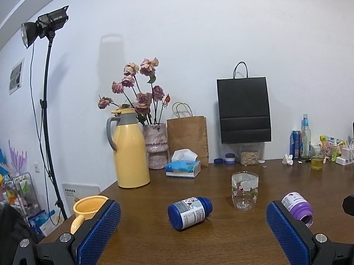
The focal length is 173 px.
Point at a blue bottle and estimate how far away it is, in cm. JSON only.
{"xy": [190, 212], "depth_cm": 36.0}
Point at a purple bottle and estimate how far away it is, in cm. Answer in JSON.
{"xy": [297, 207], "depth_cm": 30.5}
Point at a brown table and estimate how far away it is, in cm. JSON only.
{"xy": [222, 252], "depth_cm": 28.4}
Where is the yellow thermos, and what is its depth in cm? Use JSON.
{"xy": [130, 149], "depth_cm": 62.2}
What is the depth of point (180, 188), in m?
0.63
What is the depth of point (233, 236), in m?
0.33
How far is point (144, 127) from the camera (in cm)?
86.6
